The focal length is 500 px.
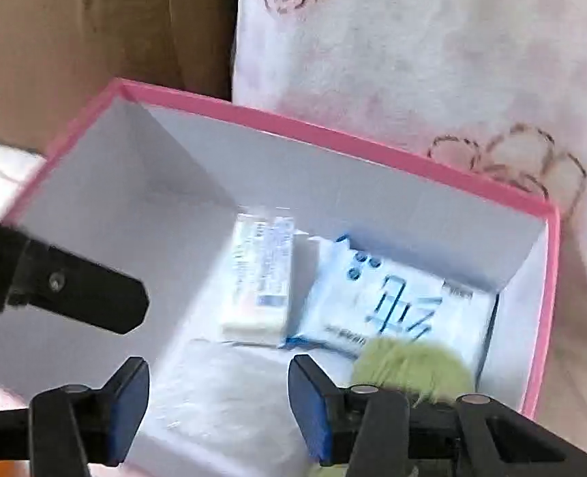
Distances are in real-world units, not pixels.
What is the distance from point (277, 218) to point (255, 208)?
0.02 metres

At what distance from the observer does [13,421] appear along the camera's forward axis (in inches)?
3.14

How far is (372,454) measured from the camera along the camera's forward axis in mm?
74

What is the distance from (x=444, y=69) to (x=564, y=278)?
14.6 cm

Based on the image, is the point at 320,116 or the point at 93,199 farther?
the point at 93,199

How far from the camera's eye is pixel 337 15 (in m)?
0.24

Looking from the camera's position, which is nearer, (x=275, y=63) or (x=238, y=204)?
(x=275, y=63)

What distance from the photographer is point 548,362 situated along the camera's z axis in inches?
11.90

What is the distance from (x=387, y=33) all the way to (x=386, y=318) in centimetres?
16.6

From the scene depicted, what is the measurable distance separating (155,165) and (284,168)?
0.10 meters

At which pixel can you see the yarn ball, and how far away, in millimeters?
(412, 366), 235 millimeters

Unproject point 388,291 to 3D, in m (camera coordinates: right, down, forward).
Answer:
(0.060, 0.033, 0.317)

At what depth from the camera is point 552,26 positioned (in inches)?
8.02

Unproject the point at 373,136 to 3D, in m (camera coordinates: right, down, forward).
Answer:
(0.046, -0.057, 0.280)

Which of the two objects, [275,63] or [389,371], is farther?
[275,63]

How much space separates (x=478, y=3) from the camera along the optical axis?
212mm

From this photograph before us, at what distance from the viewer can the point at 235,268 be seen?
1.066 ft

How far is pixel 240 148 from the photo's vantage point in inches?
12.07
